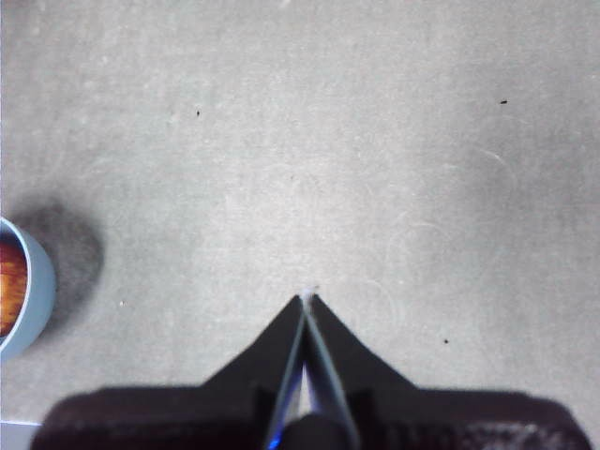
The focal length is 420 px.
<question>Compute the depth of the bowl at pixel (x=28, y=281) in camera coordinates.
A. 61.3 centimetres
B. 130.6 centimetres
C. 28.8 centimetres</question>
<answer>C</answer>
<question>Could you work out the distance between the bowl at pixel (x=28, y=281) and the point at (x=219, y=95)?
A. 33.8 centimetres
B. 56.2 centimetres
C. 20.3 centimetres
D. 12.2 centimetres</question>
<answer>C</answer>
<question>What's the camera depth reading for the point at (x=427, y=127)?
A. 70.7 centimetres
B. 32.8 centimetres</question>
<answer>B</answer>
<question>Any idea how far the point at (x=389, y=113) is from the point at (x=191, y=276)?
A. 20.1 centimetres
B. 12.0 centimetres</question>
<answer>A</answer>
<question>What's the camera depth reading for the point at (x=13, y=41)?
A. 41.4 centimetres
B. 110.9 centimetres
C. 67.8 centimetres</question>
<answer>A</answer>
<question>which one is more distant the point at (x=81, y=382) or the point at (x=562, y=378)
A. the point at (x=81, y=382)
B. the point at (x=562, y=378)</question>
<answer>A</answer>
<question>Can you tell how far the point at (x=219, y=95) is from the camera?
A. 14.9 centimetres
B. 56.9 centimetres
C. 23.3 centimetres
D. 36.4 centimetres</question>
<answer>D</answer>
